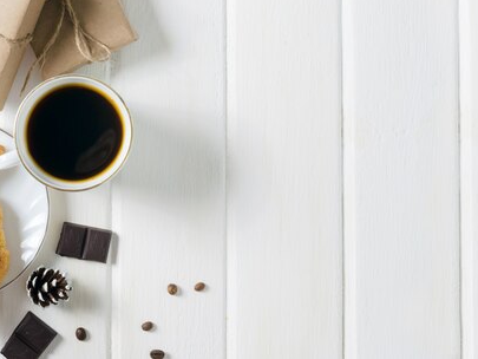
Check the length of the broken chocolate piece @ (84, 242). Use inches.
close to 1.6 in
